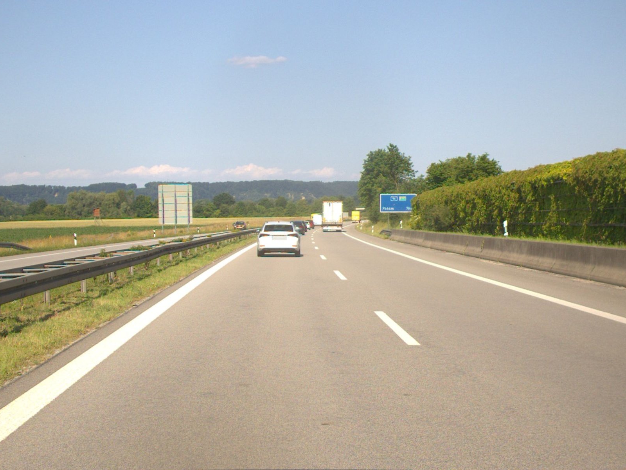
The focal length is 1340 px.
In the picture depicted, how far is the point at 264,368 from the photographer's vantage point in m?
14.1

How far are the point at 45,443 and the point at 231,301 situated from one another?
1550 centimetres

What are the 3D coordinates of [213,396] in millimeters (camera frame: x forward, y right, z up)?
(11815, -874, -1414)

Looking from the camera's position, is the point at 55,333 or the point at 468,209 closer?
the point at 55,333

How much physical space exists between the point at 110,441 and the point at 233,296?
16871mm

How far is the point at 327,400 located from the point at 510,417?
1761mm

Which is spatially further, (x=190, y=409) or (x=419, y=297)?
(x=419, y=297)

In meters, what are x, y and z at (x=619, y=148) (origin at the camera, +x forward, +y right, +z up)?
(42.08, 9.60, 2.68)

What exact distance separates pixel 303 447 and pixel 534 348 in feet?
25.1

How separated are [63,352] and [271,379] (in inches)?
135

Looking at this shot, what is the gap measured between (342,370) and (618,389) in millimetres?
2860

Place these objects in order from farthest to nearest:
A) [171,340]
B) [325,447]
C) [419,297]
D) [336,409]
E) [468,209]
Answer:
[468,209] > [419,297] > [171,340] > [336,409] > [325,447]

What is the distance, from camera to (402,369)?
45.8 ft

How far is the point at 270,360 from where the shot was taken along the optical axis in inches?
582

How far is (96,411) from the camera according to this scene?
10.9 meters

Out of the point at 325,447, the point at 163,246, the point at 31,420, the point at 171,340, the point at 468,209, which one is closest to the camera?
the point at 325,447

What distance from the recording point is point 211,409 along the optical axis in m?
11.0

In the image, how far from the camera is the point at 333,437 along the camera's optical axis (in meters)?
9.62

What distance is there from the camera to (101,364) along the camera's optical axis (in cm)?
1430

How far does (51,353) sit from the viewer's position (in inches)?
595

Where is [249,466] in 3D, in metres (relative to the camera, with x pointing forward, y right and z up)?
(8.57, -0.41, -1.47)

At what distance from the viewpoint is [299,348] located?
16044 millimetres

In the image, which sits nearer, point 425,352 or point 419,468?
point 419,468
